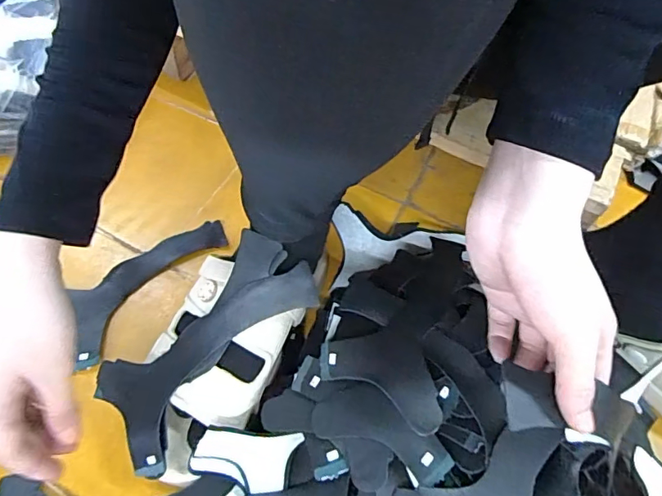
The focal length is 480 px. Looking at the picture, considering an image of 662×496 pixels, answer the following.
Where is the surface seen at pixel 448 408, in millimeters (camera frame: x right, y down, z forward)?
(84, 114, 369)

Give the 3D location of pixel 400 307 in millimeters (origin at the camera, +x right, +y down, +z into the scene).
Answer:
(56, 47, 408)

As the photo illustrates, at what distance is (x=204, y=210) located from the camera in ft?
1.78

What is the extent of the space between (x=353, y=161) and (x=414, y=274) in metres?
0.20

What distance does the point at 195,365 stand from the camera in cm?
37.6

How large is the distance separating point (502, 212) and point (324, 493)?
0.862ft

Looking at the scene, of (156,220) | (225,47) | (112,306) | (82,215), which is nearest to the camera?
(225,47)

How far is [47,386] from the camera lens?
0.30m

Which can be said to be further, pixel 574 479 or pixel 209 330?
pixel 209 330

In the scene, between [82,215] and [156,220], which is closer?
[82,215]

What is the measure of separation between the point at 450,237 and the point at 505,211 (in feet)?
0.88

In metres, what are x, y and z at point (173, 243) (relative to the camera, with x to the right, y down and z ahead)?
(-0.170, -0.007, 0.514)

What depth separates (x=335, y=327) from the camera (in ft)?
1.32

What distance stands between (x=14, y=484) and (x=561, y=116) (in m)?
0.47

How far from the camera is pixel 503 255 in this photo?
0.26 meters

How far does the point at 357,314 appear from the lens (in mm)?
405

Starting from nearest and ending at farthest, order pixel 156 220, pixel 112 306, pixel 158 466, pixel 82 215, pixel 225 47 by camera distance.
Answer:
pixel 225 47 < pixel 82 215 < pixel 158 466 < pixel 112 306 < pixel 156 220

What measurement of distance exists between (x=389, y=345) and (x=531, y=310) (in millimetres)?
145

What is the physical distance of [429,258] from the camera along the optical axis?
45.8cm

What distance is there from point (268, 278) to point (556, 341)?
0.667ft

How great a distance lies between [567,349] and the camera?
10.18 inches

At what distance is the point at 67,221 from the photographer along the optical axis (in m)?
0.31

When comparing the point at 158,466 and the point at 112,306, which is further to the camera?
the point at 112,306
